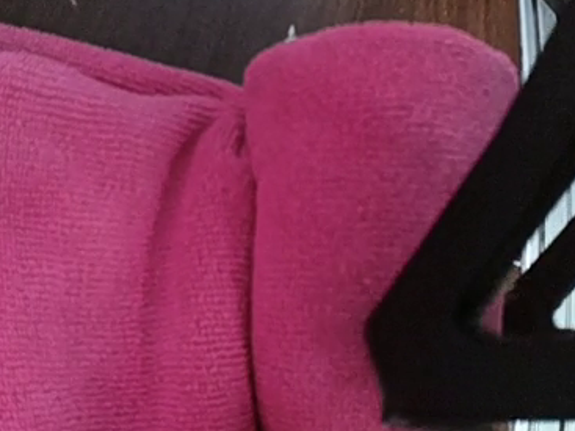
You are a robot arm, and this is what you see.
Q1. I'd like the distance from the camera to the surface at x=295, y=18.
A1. About 13.5cm from the camera.

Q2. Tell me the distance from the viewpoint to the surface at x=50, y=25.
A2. The depth is 9.5cm.

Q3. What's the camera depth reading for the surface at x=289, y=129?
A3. Roughly 7.6cm.

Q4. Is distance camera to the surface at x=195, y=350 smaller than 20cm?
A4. Yes

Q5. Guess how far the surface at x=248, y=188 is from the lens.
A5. Roughly 8.2cm.

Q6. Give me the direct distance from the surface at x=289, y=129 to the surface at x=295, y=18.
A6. It's about 7.2cm.

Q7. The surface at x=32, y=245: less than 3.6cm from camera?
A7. No

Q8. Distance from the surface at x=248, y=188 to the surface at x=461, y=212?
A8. Looks like 3.5cm.

